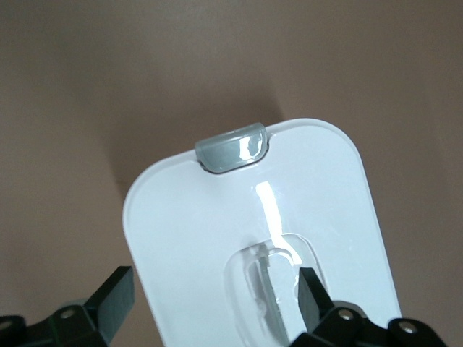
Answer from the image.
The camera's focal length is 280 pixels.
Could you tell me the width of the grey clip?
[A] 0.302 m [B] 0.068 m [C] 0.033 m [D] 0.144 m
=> C
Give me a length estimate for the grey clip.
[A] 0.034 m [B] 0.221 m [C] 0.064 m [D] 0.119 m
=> C
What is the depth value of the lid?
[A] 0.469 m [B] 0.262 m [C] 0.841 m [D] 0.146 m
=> B
